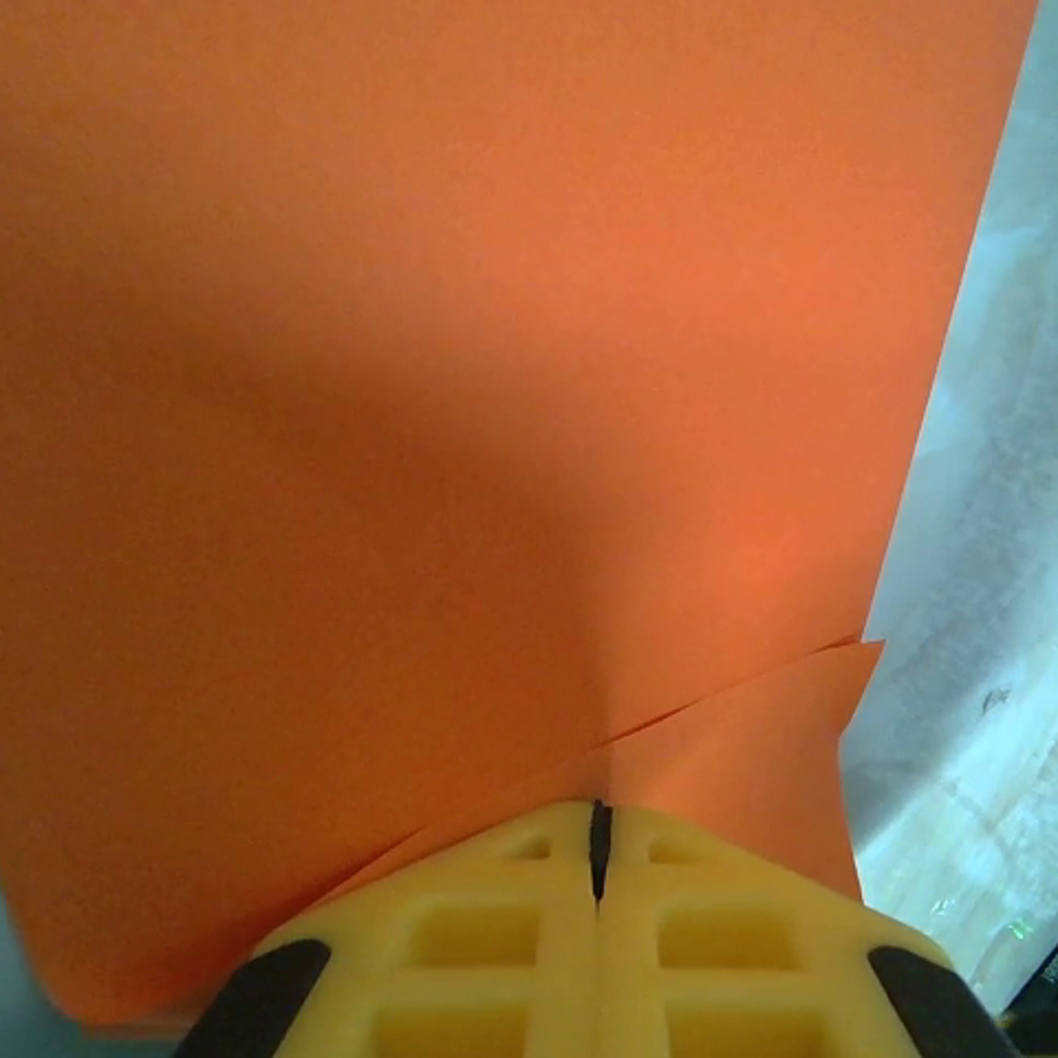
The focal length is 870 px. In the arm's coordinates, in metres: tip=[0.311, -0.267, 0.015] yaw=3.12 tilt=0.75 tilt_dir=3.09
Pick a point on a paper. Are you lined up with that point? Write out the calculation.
Paper: at (430, 397)
Going straight down, the gripper lands at: (565, 824)
Offset right in the image ~ -0.012 m
Offset up in the image ~ 0.052 m
Image right, in the arm's axes = (cos(yaw), sin(yaw)) = (cos(3.12), sin(3.12)) = (-1.000, 0.022)
Image up, in the arm's axes = (-sin(yaw), cos(yaw)) = (-0.022, -1.000)
Move = offset right * image right + offset up * image up = -0.012 * (-1.000, 0.022) + 0.052 * (-0.022, -1.000) = (0.011, -0.052) m
Target = tip + move = (0.311, -0.267) + (0.011, -0.052) = (0.322, -0.319) m
Length of the move = sqrt(0.011**2 + (-0.052)**2) = 0.053 m
Lined up (within 0.02 m)? 0.053 >= 0.02, so no
